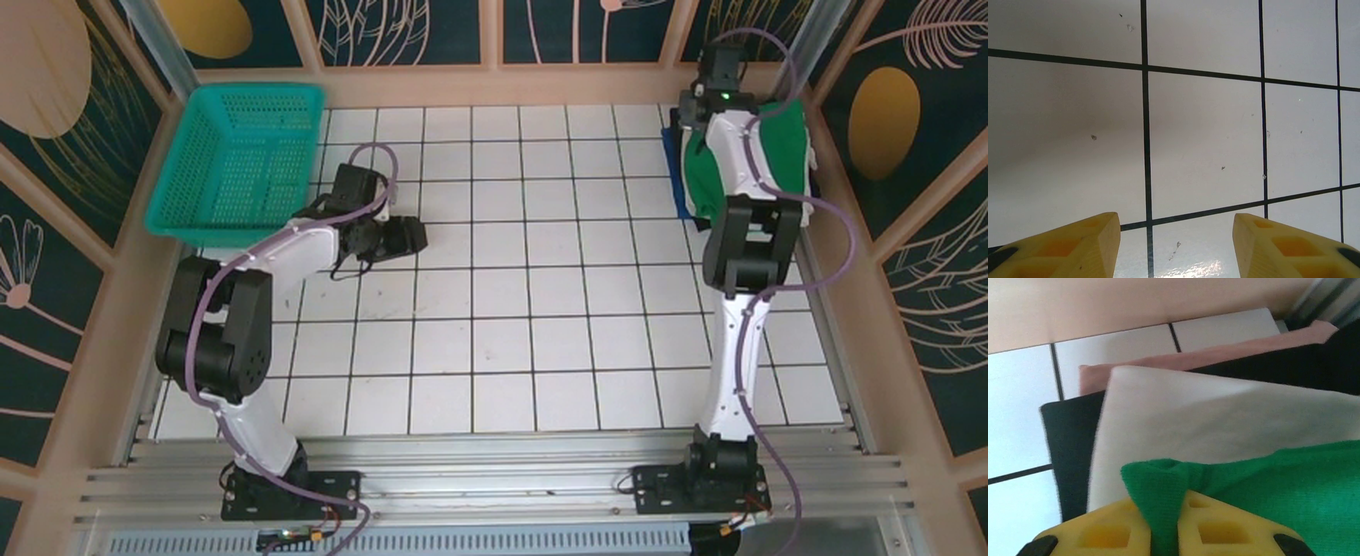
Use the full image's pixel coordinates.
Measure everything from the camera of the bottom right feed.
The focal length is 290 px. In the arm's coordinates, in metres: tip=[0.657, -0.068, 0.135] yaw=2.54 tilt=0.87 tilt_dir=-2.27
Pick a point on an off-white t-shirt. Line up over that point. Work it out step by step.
Off-white t-shirt: pixel (1216, 418)
Spot straight below the gripper: (1163, 505)
Offset right in the image ≈ 0.030 m
Offset up in the image ≈ 0.040 m
Image right, in the arm's axes = (cos(yaw), sin(yaw)) = (cos(2.54), sin(2.54)) = (-0.824, 0.566)
Image up, in the arm's axes = (-sin(yaw), cos(yaw)) = (-0.566, -0.824)
Move = offset right * image right + offset up * image up = 0.030 * (-0.824, 0.566) + 0.040 * (-0.566, -0.824) = (-0.047, -0.016) m
Target = tip + move = (0.657, -0.068) + (-0.047, -0.016) = (0.610, -0.084) m
Length of the move = sqrt((-0.047)^2 + (-0.016)^2) = 0.050 m
Lined up before moving (within 0.02 m)? 0.050 >= 0.02, so no
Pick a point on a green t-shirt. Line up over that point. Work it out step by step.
Green t-shirt: pixel (1289, 491)
Spot straight below the gripper: (1163, 505)
Offset right in the image ≈ 0.049 m
Offset up in the image ≈ 0.005 m
Image right, in the arm's axes = (cos(yaw), sin(yaw)) = (cos(2.54), sin(2.54)) = (-0.824, 0.566)
Image up, in the arm's axes = (-sin(yaw), cos(yaw)) = (-0.566, -0.824)
Move = offset right * image right + offset up * image up = 0.049 * (-0.824, 0.566) + 0.005 * (-0.566, -0.824) = (-0.043, 0.024) m
Target = tip + move = (0.657, -0.068) + (-0.043, 0.024) = (0.614, -0.044) m
Length of the move = sqrt((-0.043)^2 + 0.024^2) = 0.049 m
Lined up before moving (within 0.02 m)? 0.049 >= 0.02, so no
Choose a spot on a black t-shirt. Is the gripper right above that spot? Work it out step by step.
Black t-shirt: pixel (1069, 440)
Spot straight below the gripper: (1163, 505)
Offset right in the image ≈ -0.042 m
Offset up in the image ≈ 0.034 m
Image right, in the arm's axes = (cos(yaw), sin(yaw)) = (cos(2.54), sin(2.54)) = (-0.824, 0.566)
Image up, in the arm's axes = (-sin(yaw), cos(yaw)) = (-0.566, -0.824)
Move = offset right * image right + offset up * image up = -0.042 * (-0.824, 0.566) + 0.034 * (-0.566, -0.824) = (0.015, -0.052) m
Target = tip + move = (0.657, -0.068) + (0.015, -0.052) = (0.672, -0.120) m
Length of the move = sqrt(0.015^2 + (-0.052)^2) = 0.054 m
Lined up (within 0.02 m)? 0.054 >= 0.02, so no
